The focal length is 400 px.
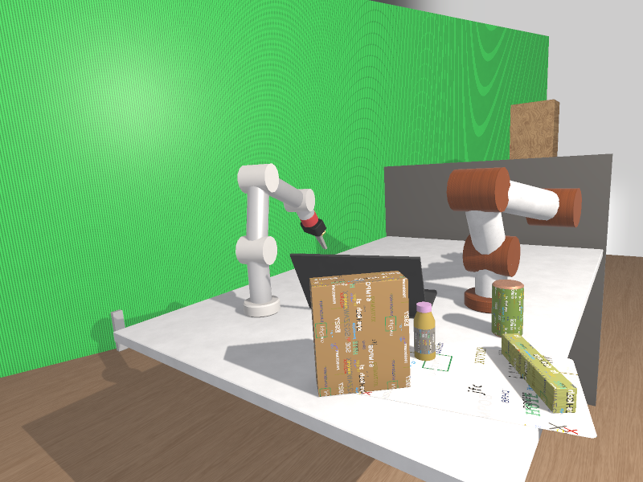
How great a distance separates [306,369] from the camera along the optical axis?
0.82 meters

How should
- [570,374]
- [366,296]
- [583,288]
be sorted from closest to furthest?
1. [366,296]
2. [570,374]
3. [583,288]

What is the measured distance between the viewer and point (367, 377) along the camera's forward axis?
2.368 feet

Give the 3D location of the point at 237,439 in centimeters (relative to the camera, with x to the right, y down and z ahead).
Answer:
(-35.9, 84.8, 172.1)

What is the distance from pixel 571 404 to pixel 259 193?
0.84m

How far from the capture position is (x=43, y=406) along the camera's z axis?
81.21 inches

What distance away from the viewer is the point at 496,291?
902 mm

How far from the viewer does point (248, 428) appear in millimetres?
1786

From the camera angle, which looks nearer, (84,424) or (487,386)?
(487,386)

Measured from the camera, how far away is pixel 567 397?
628 mm

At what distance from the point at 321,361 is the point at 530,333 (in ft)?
1.73

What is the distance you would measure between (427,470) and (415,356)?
310 mm

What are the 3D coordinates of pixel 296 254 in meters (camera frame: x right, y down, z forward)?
(-0.063, 0.034, 1.039)

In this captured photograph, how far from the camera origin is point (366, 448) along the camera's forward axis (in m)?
0.61

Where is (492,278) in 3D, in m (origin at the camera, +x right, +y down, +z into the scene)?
(0.451, 0.099, 1.063)

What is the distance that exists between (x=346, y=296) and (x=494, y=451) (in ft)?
1.01

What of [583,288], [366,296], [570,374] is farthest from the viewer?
[583,288]

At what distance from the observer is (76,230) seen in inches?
99.26

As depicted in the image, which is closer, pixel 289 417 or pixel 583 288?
pixel 289 417

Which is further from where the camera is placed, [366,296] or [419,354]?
[419,354]

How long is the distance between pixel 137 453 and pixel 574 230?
206.3 cm

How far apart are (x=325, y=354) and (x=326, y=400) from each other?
82 mm

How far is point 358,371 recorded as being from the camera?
0.72 metres
